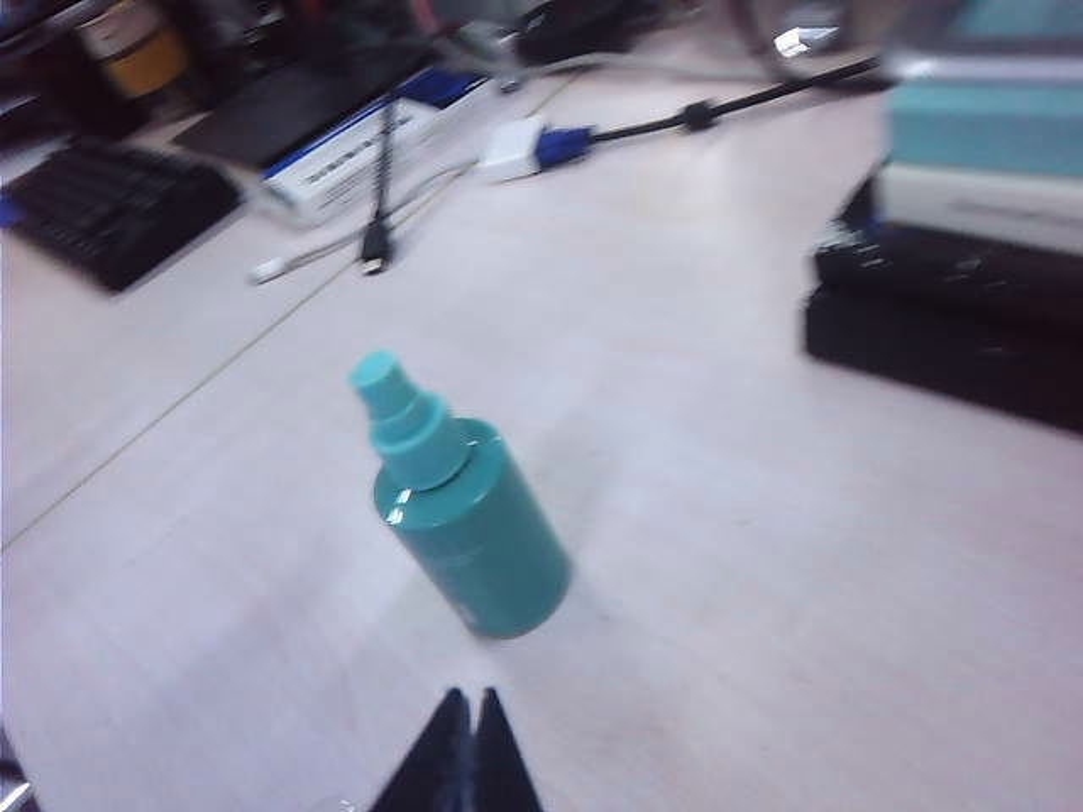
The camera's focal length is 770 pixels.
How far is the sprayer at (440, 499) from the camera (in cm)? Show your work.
Physical size ≈ 4.4 cm
Edge pixels: (397, 535), (506, 447)
Size in pixels = √((506 − 397)² + (535 − 447)²) = 140 px
Depth = focal length × physical size / size in pixels = 770 × 4.4 / 140 = 24.2 cm
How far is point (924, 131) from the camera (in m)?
0.27
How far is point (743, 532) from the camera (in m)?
0.28
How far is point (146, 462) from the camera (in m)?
0.44
